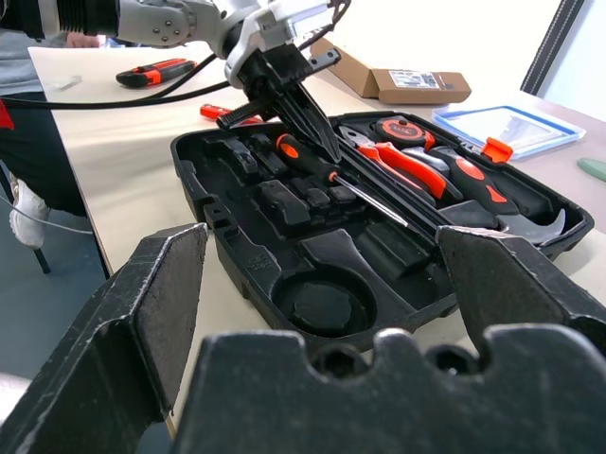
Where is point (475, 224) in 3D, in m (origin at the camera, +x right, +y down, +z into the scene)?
(0.132, 0.001, 0.272)

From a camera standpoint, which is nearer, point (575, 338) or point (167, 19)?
point (575, 338)

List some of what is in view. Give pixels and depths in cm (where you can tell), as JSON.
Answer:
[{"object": "orange-and-black-handled screwdriver", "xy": [327, 172], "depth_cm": 30.1}, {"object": "slim all-orange tester screwdriver", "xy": [220, 113]}]

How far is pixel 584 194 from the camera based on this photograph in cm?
39.9

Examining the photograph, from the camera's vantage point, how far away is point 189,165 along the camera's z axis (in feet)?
0.924

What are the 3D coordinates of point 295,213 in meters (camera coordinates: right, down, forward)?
(0.000, -0.007, 0.262)

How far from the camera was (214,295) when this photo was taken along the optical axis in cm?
22.5

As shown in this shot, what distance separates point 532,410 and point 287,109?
29.8 centimetres

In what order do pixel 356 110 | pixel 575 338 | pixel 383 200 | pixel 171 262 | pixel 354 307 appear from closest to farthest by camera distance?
1. pixel 575 338
2. pixel 171 262
3. pixel 354 307
4. pixel 383 200
5. pixel 356 110

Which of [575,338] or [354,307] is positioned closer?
[575,338]

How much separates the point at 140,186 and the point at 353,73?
406mm

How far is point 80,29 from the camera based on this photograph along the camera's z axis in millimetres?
286

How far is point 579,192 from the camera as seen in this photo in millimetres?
402

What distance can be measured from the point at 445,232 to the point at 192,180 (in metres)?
0.204

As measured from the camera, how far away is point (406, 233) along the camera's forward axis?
0.858 ft

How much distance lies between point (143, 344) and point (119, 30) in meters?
0.318

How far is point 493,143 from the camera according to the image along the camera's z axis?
0.333m

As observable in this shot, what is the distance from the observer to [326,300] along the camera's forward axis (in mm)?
211
